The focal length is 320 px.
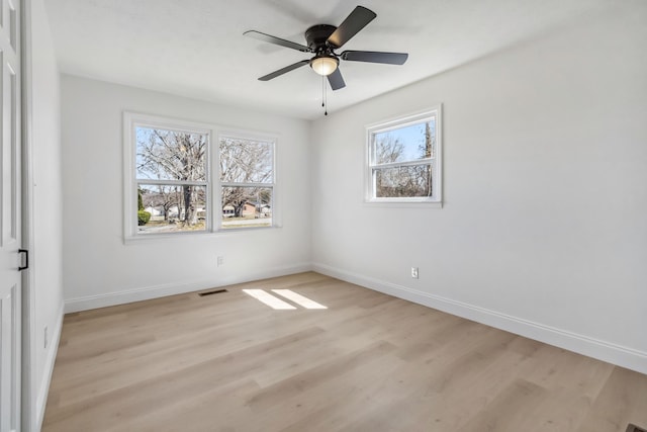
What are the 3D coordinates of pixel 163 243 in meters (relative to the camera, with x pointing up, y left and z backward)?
(-0.34, 2.02, -3.98)

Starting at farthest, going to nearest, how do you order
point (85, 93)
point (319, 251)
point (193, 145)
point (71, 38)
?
point (319, 251) → point (193, 145) → point (85, 93) → point (71, 38)

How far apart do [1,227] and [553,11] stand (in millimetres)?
3464

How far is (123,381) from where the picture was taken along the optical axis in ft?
7.04

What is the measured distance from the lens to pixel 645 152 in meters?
2.21

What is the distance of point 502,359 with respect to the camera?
244 centimetres

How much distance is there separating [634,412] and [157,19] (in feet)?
13.4

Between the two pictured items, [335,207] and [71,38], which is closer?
[71,38]

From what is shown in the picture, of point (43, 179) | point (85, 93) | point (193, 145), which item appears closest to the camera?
point (43, 179)

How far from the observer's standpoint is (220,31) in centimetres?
255

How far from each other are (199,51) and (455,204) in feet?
9.55

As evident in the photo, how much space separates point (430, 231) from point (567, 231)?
4.21 feet

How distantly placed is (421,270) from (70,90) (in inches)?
171

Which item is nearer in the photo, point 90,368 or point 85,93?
point 90,368

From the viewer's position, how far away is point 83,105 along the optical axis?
345 centimetres

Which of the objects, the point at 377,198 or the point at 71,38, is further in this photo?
the point at 377,198

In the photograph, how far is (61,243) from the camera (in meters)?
3.23

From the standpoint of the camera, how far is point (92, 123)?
3500 mm

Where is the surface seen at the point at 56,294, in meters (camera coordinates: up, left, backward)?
(-0.69, 2.33, -2.75)

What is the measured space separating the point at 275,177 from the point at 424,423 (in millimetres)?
3926

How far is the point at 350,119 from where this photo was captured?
460cm

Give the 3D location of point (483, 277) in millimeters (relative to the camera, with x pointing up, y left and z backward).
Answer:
(-612, -1591, -3141)

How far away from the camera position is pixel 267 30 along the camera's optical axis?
8.39ft
